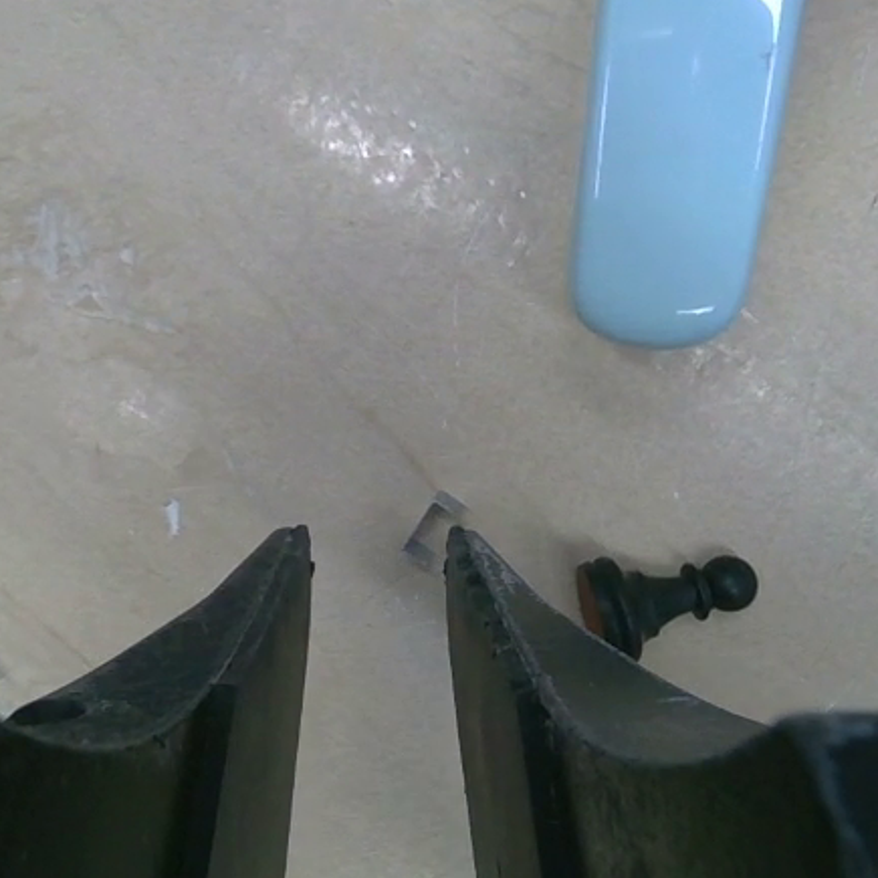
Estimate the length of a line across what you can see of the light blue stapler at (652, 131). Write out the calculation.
Real span ~ 2.7 cm
Opposite edges: (587, 120), (774, 154)
Span in the image = sqrt((774 - 587)**2 + (154 - 120)**2) = 190 px
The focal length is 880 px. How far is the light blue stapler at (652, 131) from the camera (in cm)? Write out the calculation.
Depth = focal length * real span / span in the image = 880 * 2.7 / 190 = 12.5 cm
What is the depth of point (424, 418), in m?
0.183
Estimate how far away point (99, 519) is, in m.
0.202
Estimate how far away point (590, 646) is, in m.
0.094
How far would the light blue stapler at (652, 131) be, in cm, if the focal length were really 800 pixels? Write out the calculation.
Depth = focal length * real span / span in the image = 800 * 2.7 / 190 = 11.4 cm
